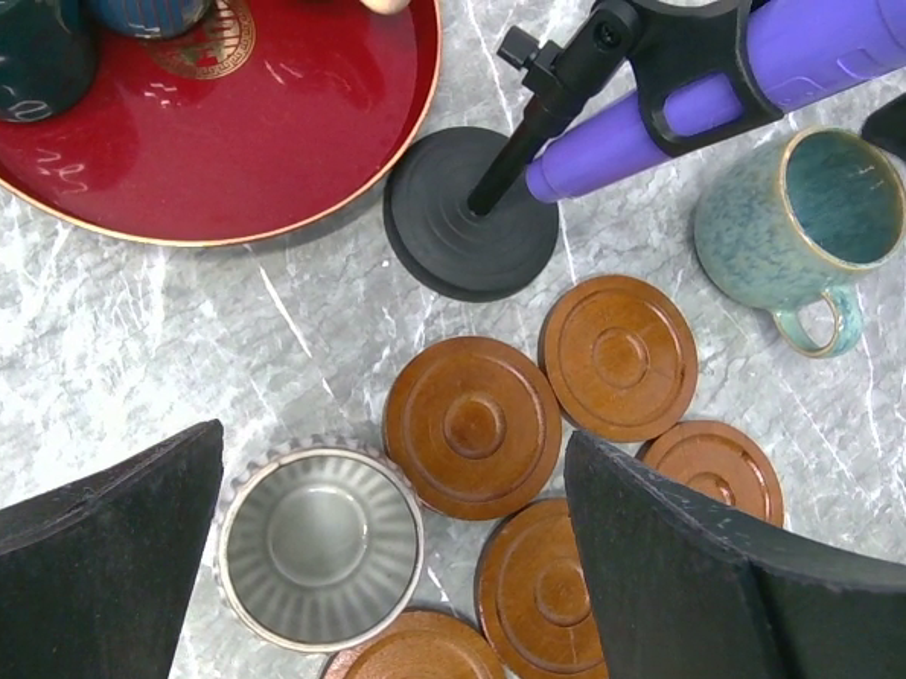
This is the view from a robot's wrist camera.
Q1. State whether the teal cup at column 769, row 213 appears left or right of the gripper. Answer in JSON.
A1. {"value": "right"}

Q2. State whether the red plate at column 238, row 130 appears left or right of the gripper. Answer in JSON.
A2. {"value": "left"}

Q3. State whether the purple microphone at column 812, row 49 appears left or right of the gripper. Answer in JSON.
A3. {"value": "right"}

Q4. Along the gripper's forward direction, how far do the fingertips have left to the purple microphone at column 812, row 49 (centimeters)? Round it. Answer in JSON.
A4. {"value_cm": 10}

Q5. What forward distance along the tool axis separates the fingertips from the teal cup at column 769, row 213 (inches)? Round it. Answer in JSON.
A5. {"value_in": 8}

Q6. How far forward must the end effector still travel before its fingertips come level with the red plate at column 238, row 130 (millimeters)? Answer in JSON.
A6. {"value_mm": 259}

